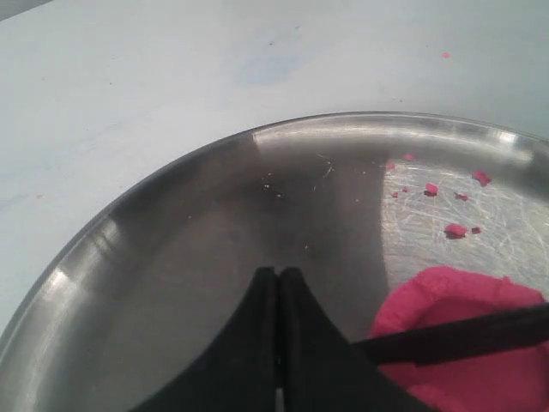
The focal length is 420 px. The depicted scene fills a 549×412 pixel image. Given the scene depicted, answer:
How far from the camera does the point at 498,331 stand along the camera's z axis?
0.122 m

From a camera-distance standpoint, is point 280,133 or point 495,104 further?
point 495,104

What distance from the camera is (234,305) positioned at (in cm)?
16.7

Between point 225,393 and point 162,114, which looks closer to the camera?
point 225,393

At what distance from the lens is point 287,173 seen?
22.2 cm

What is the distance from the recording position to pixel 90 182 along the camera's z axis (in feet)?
0.772

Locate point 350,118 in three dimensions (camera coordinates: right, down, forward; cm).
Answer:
(4.3, -3.7, 23.5)

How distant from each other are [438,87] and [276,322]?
249 millimetres

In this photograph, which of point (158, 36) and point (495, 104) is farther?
point (158, 36)

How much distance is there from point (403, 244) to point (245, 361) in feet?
0.422

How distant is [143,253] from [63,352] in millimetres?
48

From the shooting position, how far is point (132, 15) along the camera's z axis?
43.9cm

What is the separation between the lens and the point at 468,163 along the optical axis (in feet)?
0.711

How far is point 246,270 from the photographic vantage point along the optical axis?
17.9 cm

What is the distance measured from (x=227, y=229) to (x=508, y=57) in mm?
258

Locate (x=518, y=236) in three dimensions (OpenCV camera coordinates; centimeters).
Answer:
(10.6, 2.2, 18.5)

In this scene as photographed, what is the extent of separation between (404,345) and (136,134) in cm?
20.8

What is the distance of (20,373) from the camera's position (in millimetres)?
137

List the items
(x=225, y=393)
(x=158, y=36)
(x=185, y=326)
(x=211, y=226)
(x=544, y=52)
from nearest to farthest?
(x=225, y=393) → (x=185, y=326) → (x=211, y=226) → (x=544, y=52) → (x=158, y=36)

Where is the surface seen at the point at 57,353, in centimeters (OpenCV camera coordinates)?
(-7.5, 5.8, 14.7)

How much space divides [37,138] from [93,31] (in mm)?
183

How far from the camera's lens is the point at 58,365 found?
5.72 inches

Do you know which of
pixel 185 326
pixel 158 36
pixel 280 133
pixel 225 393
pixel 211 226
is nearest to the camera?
pixel 225 393
